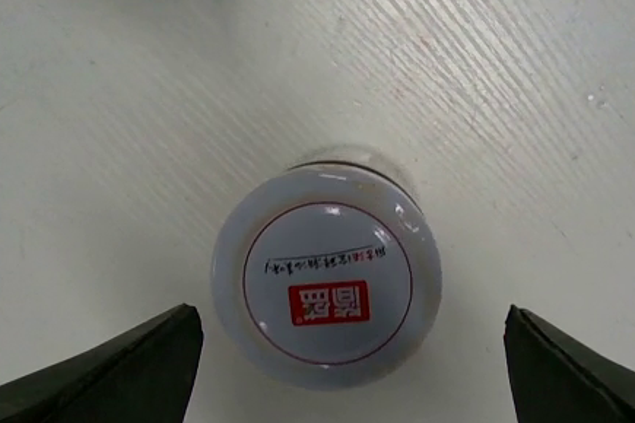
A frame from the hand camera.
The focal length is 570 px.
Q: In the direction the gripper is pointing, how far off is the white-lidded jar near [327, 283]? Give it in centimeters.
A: Still 0.7cm.
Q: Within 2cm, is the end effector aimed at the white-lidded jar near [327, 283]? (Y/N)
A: Y
